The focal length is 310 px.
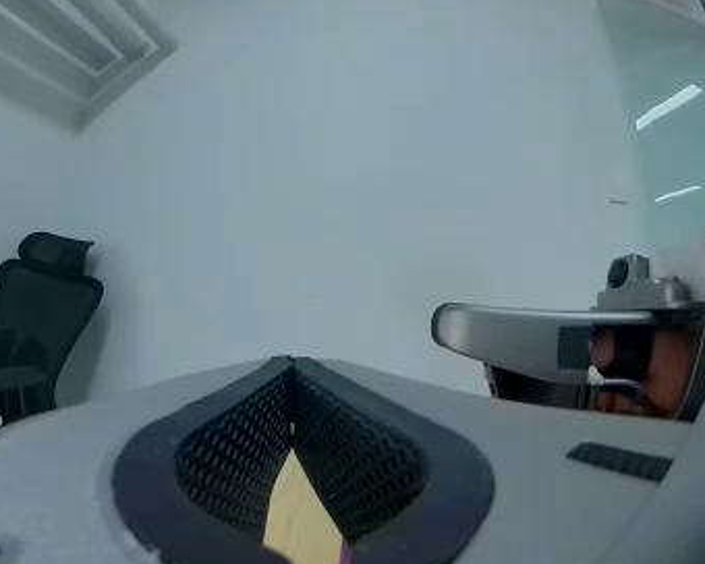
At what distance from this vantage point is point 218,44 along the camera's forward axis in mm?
1011

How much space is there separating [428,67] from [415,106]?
179 millimetres

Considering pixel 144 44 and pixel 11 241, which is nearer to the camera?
pixel 11 241

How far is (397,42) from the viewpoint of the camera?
981 mm

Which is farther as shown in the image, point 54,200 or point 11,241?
point 54,200

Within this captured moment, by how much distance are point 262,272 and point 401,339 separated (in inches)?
19.97

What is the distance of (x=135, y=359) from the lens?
3.583 ft

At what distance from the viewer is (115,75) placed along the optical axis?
1042mm

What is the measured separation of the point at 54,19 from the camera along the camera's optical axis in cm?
66.5

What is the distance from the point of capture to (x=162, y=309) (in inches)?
42.32

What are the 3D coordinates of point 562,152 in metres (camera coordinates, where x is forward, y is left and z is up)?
(0.977, -0.765, 0.412)

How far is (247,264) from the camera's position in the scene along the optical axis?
1.049 m

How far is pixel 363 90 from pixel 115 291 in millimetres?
1287

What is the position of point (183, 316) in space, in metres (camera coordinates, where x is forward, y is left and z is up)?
(1.072, 0.615, -0.150)

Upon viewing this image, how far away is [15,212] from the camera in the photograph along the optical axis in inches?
33.56

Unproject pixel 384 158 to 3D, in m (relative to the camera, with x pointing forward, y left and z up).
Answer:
(1.010, -0.119, 0.410)

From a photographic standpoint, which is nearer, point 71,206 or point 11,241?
point 11,241

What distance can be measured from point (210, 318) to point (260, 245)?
0.324 m

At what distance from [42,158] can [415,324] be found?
172.1cm

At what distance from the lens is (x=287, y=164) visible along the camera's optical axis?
1.026 metres

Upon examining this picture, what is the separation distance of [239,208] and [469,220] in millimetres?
790
